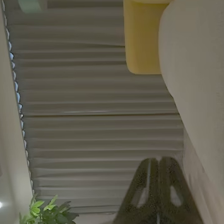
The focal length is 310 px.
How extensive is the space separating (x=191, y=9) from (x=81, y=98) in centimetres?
297.8

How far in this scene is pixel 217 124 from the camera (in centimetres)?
62.2

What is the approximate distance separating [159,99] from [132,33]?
1.161 m

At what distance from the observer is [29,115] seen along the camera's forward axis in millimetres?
3961

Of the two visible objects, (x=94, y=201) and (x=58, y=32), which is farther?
(x=94, y=201)

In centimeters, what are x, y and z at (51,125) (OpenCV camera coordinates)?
(-72.9, 17.9, 395.9)

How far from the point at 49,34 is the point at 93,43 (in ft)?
1.597

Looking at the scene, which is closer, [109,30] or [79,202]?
[109,30]

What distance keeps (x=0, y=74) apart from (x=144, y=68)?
1851mm

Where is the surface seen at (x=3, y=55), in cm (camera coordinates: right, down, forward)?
(-120.7, -62.8, 379.2)

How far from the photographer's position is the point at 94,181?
4.118 metres

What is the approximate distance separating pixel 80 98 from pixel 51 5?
1044mm

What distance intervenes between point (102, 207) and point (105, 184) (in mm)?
396

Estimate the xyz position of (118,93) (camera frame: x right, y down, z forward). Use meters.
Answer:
(0.081, -0.219, 3.755)

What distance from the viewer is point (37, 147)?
406.6cm

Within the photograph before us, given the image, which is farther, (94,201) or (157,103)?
(94,201)

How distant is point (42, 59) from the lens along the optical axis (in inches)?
148.30

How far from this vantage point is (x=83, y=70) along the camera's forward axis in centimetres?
373.9

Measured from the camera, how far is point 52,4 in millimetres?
3604

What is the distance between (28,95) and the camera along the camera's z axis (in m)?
3.895

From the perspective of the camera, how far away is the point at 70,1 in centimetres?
357.6
